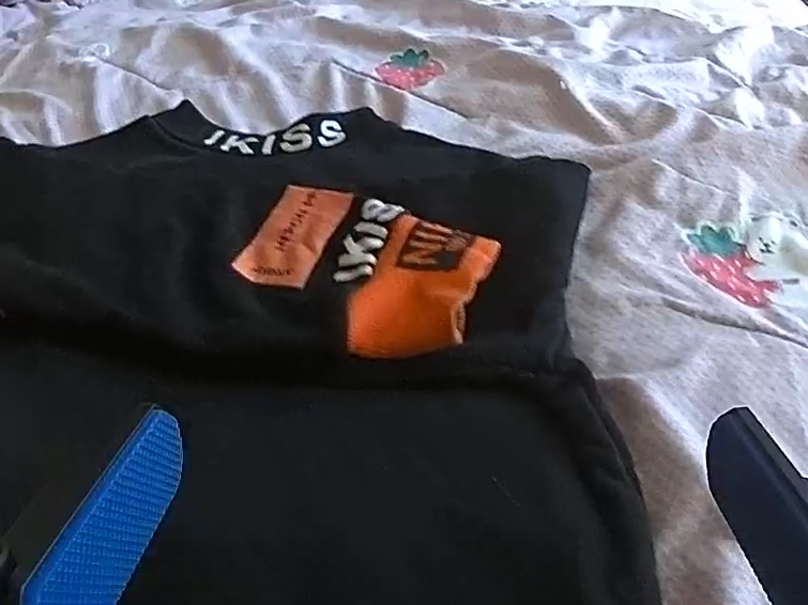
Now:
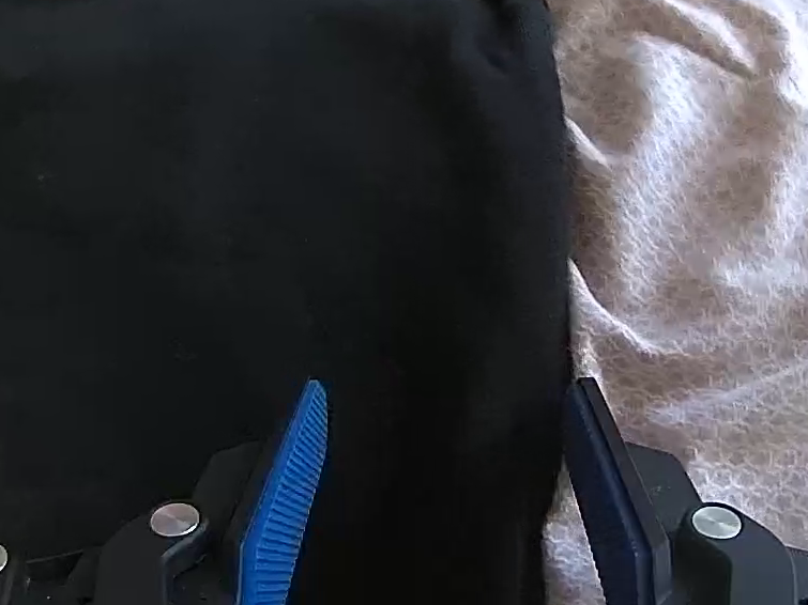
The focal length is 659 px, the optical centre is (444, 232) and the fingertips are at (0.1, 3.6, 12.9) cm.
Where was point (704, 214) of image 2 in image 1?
out of view
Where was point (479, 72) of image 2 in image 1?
out of view
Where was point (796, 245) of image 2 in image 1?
out of view
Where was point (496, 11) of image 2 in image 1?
[612, 537]
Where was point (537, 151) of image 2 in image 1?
out of view
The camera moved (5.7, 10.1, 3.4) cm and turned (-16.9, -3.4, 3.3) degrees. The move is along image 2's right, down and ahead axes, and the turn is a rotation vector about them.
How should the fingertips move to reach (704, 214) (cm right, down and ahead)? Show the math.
In image 1: out of view, so can't triangulate
Depth by eye ≈ 14.7 cm
Right of the camera ≈ 6.1 cm
Down from the camera ≈ -0.4 cm
Offset = (right, down, depth) - fingertips = (6.1, -0.4, 14.7) - (0.1, 3.6, 12.9) = (6.0, -4.0, 1.8) cm
Would closing now pinch that exact spot? no
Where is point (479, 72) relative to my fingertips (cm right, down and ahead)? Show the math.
In image 1: out of view, so can't triangulate
Depth by eye ≈ 16.8 cm
Right of the camera = (x - centre x) · depth / focal length = (479 - 444) · 16.8 / 659 = 0.9 cm
Down from the camera = (y - centre y) · depth / focal length = (72 - 232) · 16.8 / 659 = -4.1 cm
Offset = (right, down, depth) - fingertips = (0.9, -4.1, 16.8) - (0.1, 3.6, 12.9) = (0.8, -7.7, 3.9) cm
Would closing now pinch that exact spot? no
